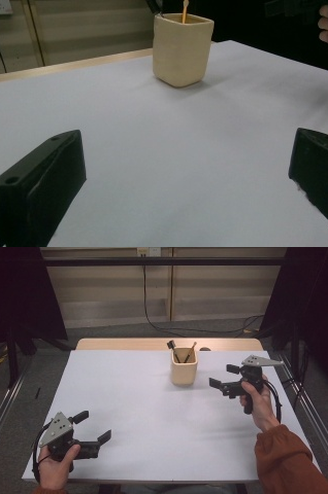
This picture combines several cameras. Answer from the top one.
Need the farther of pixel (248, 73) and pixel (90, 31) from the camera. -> Pixel (90, 31)
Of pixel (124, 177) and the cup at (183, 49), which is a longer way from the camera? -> The cup at (183, 49)
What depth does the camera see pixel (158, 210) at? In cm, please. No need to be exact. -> 20 cm
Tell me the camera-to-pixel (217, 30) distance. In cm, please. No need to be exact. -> 128 cm
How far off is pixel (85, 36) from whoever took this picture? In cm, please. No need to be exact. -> 150 cm
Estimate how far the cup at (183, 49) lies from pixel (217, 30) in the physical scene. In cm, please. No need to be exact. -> 105 cm
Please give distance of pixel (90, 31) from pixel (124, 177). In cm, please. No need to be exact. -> 152 cm
